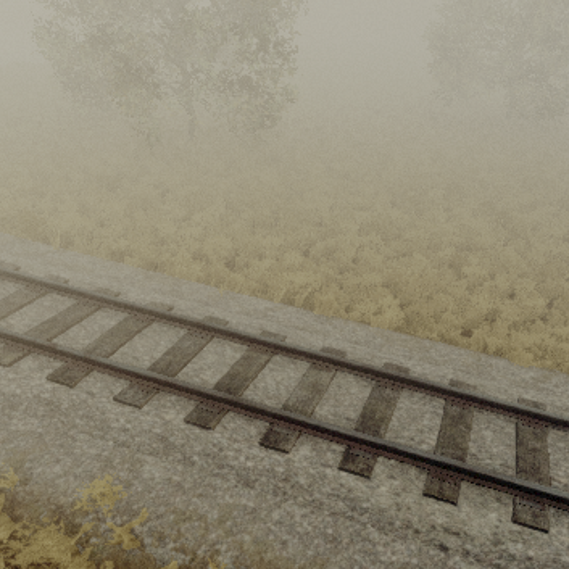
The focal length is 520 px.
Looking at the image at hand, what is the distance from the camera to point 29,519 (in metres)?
5.87

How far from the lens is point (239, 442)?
21.4 ft

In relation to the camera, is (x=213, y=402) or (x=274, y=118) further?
(x=274, y=118)

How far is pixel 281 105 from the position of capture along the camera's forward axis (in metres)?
20.7

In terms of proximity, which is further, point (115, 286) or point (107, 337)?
point (115, 286)

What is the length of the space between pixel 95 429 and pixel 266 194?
1027cm

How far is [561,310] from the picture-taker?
11.1m

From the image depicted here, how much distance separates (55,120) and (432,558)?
73.6 feet

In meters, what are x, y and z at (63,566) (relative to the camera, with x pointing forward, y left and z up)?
(5.34, 2.32, -2.99)

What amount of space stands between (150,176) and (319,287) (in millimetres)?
7688

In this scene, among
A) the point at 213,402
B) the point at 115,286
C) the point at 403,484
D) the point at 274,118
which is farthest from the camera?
the point at 274,118

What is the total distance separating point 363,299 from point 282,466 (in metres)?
5.20

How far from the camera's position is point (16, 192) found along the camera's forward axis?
15.3m

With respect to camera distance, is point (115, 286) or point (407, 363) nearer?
point (407, 363)

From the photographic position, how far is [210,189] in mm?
16458

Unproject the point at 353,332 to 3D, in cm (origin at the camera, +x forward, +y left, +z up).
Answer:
(933, -129, -92)

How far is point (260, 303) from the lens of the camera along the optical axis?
33.3ft

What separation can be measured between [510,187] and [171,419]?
16.3 meters

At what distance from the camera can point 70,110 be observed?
2322 centimetres

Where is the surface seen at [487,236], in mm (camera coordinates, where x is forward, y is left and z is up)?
(13981, -5614, 1281)

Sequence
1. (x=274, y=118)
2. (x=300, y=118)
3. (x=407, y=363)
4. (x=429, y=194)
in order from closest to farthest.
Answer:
(x=407, y=363)
(x=429, y=194)
(x=274, y=118)
(x=300, y=118)
